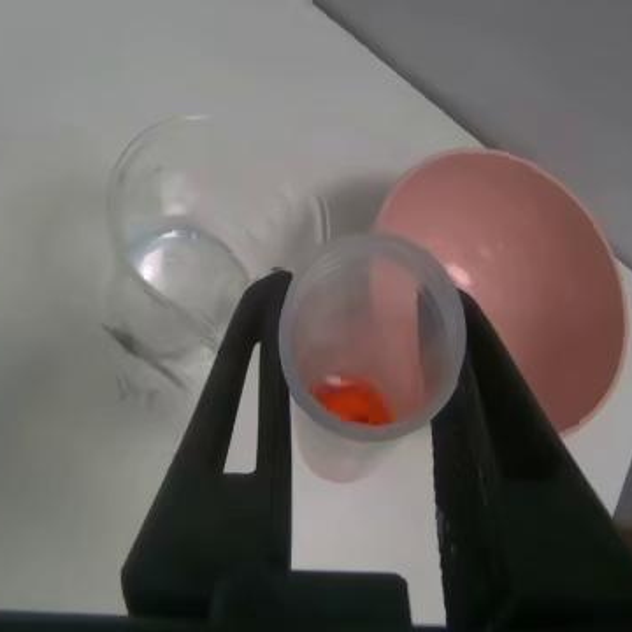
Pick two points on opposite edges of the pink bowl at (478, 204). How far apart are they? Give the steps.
Physical size ~ 14.4 cm
Opposite edges: (428, 159), (618, 373)
Apparent size = sqrt((618 - 428)**2 + (373 - 159)**2) = 286 px
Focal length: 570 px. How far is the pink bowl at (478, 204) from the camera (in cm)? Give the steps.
Distance from the camera = focal length * physical size / apparent size = 570 * 14.4 / 286 = 28.7 cm
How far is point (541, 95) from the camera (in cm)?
33.9
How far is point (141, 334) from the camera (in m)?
0.282
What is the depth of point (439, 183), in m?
0.294
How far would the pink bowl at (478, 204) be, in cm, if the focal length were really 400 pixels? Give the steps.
Distance from the camera = focal length * physical size / apparent size = 400 * 14.4 / 286 = 20.1 cm
